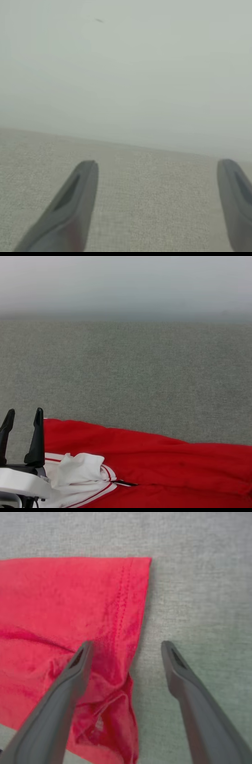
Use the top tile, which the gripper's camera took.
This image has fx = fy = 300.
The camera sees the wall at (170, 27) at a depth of 57.3 centimetres.
